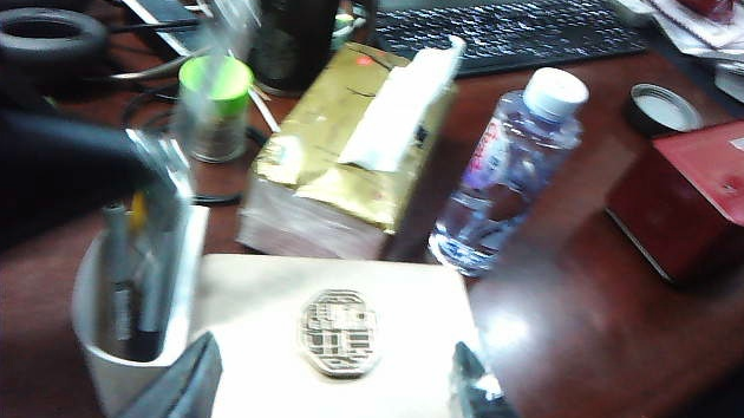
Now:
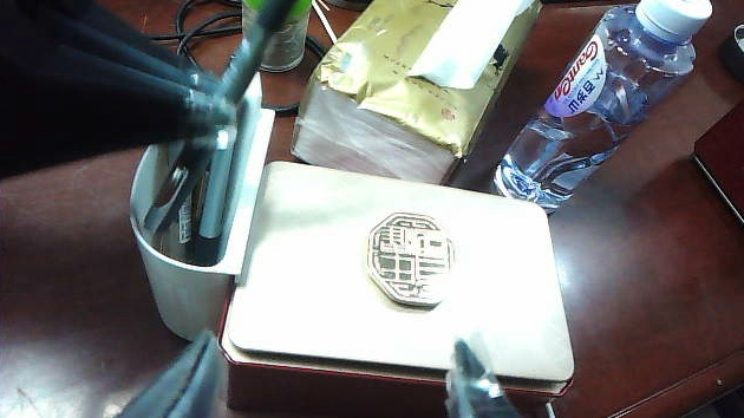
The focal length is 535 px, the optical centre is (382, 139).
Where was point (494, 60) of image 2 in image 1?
[415, 141]
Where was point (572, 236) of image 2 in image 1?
[504, 293]
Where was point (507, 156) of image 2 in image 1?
[437, 224]
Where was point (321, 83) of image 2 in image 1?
[258, 176]
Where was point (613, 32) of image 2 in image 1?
[508, 115]
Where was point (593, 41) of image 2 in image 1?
[492, 123]
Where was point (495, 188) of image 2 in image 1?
[430, 254]
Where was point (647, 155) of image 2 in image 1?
[566, 211]
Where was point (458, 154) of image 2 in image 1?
[387, 230]
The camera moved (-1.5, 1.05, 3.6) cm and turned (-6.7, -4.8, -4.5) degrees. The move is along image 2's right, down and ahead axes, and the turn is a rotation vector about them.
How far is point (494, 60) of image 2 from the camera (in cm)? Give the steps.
In image 1: (415, 141)
Lens distortion: small
Without the rotation = (415, 141) rotated by (6.7, 4.8, 4.5) degrees = (463, 82)
Parallax in x = 463 - 494 = -31 px
Pixels from centre = 463 - 382 = 81 px
Depth = (focal length * move right - pixels from centre * move ahead) / parallax = (535 * (-1.5) - 81 * 3.6) / (-31) = (-802.5 - 291.6) / (-31) = -1094.1 / (-31) = 35.3 cm
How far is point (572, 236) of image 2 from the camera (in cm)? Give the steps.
In image 1: (504, 293)
Lens distortion: small
Without the rotation = (504, 293) rotated by (6.7, 4.8, 4.5) degrees = (538, 240)
Parallax in x = 538 - 572 = -34 px
Pixels from centre = 538 - 382 = 156 px
Depth = (focal length * move right - pixels from centre * move ahead) / parallax = (535 * (-1.5) - 156 * 3.6) / (-34) = (-802.5 - 561.6) / (-34) = -1364.1 / (-34) = 40.1 cm
